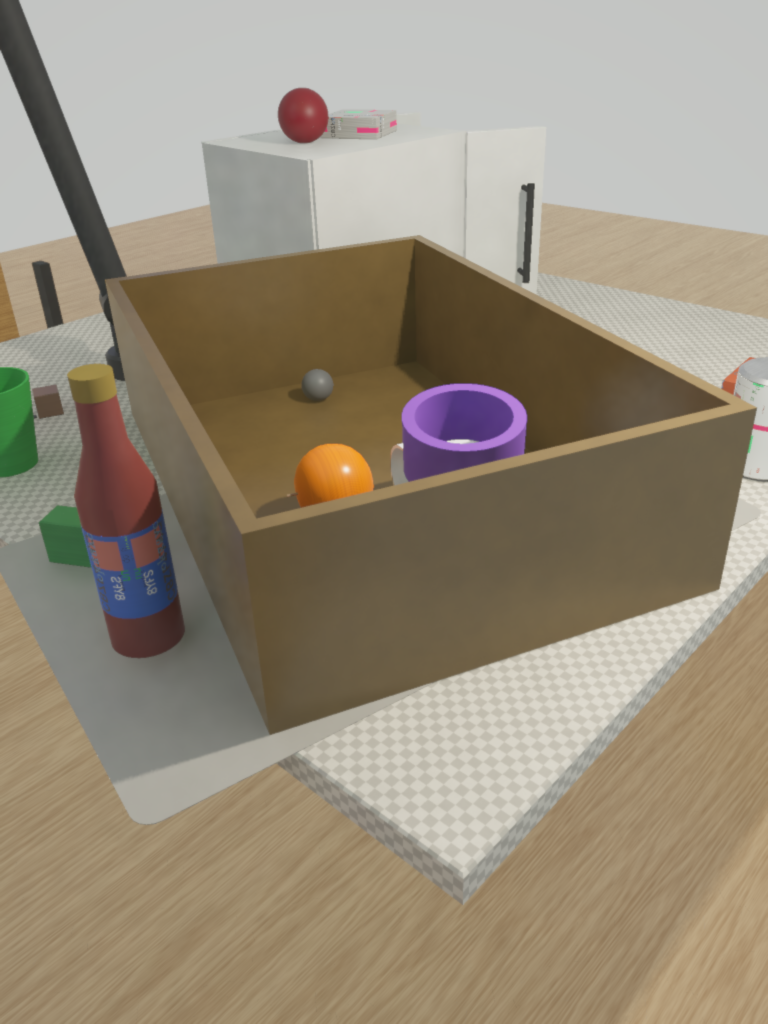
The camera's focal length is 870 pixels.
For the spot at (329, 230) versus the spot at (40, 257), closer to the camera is the spot at (329, 230).
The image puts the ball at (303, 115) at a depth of 44 in.
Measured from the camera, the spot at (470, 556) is 24 in away.
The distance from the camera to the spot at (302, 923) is 53 in.
